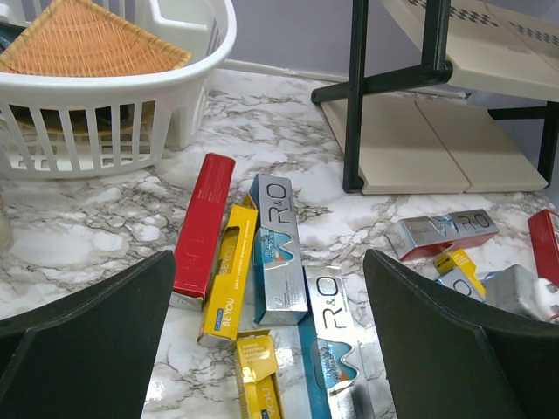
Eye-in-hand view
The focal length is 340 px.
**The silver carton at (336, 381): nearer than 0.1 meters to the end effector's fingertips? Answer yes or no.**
no

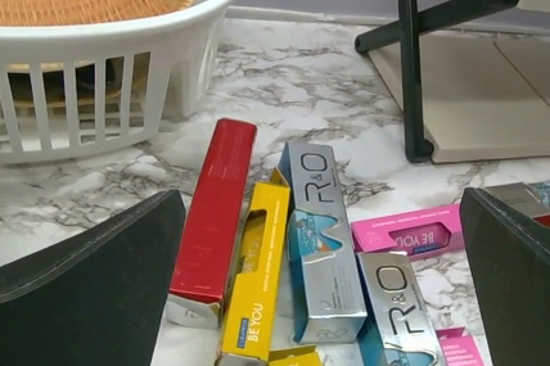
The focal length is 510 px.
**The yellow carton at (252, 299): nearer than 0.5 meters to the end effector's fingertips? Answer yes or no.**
yes

